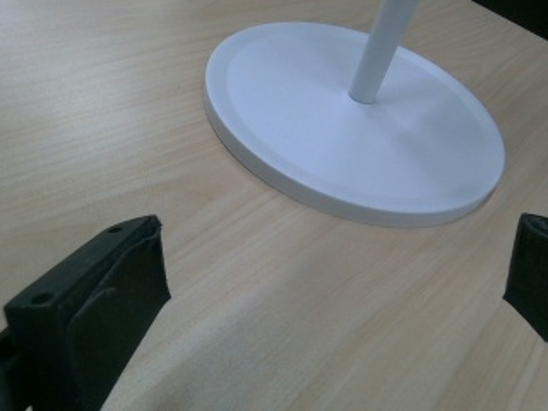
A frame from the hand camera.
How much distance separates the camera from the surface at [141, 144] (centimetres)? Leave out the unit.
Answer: 20.3
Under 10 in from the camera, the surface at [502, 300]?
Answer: Yes
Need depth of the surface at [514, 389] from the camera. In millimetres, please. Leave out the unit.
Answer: 149
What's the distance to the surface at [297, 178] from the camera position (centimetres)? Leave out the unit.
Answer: 19.1
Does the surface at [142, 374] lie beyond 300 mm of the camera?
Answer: No
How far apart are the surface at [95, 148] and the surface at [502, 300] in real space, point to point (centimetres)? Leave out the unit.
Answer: 22.0
